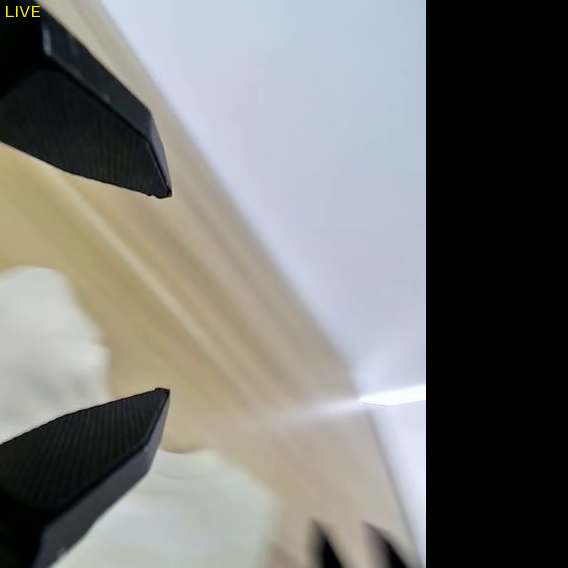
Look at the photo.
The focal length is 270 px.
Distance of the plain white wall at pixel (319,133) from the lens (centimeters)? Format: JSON {"answer_cm": 50.8}
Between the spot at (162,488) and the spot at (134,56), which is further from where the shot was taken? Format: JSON {"answer": "spot at (134,56)"}
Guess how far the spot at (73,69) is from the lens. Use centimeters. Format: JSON {"answer_cm": 4.8}
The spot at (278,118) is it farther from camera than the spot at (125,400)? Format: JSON {"answer": true}
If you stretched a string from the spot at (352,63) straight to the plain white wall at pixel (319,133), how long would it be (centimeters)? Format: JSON {"answer_cm": 11.0}
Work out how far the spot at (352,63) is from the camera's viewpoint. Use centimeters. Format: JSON {"answer_cm": 45.0}
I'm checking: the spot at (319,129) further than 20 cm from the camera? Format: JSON {"answer": true}
